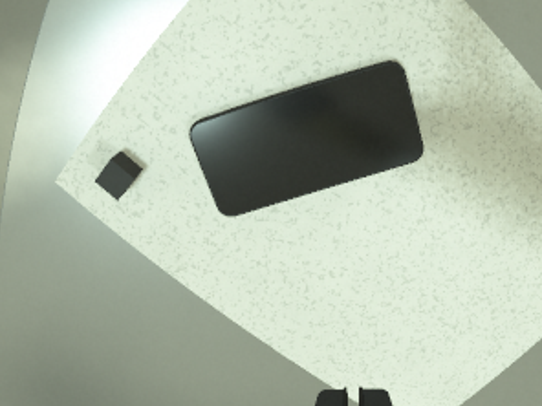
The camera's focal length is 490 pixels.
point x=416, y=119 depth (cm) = 31.6
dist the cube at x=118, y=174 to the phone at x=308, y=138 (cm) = 13.3
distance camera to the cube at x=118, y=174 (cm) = 32.6
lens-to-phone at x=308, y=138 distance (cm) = 32.4
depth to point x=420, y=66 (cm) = 31.0
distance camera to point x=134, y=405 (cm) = 43.4
